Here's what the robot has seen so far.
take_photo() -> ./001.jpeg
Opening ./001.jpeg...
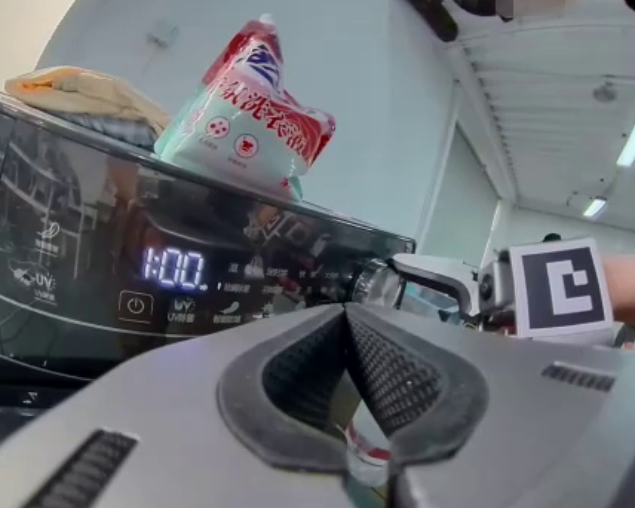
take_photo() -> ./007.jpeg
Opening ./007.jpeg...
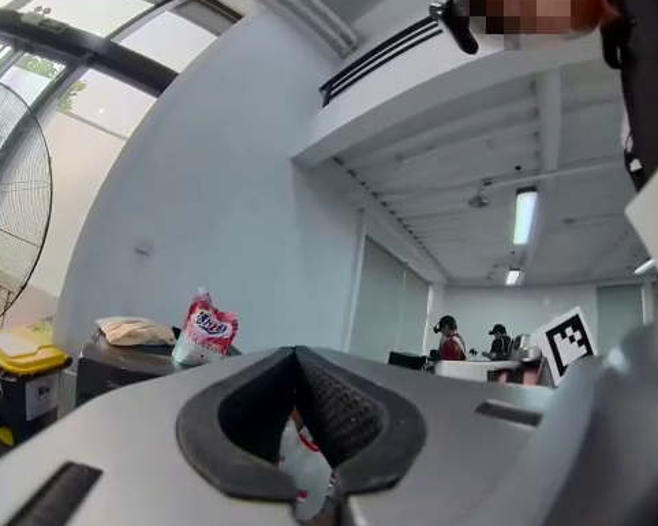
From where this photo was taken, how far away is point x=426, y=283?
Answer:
4.94 m
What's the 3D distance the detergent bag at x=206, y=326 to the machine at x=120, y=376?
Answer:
0.31 m
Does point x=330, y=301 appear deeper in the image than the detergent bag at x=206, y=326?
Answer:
yes
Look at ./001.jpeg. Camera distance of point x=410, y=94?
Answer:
1.16 m
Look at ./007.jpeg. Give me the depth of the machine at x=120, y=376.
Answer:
0.32 m
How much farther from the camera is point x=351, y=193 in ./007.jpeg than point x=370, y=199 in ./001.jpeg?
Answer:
0.95 m
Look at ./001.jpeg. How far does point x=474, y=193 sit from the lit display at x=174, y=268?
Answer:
3.54 m
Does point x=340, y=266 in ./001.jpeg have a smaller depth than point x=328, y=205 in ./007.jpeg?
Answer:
yes
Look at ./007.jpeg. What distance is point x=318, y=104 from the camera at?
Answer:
2.00 m
